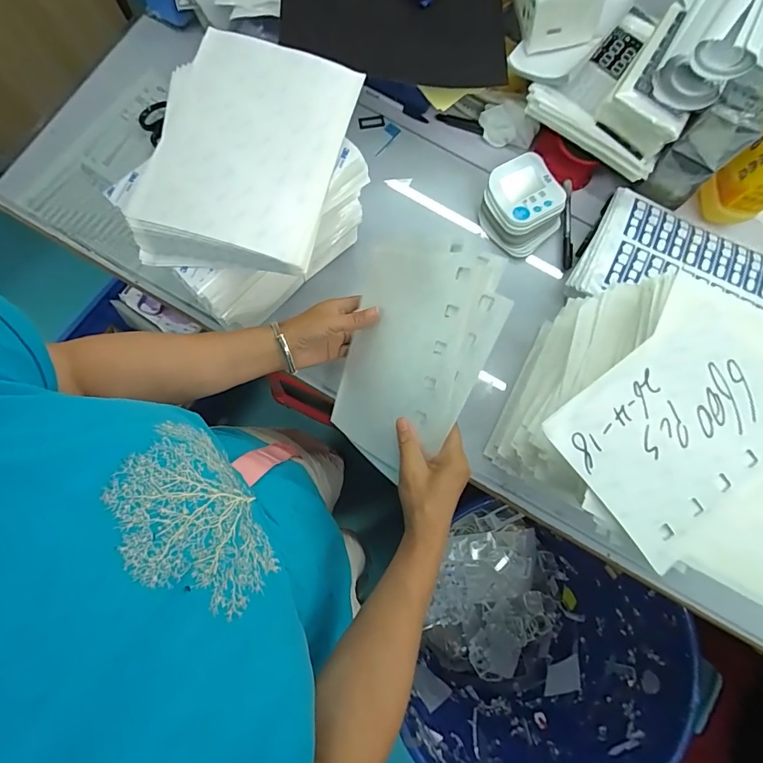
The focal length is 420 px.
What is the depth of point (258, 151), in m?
0.42
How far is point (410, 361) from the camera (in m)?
0.46
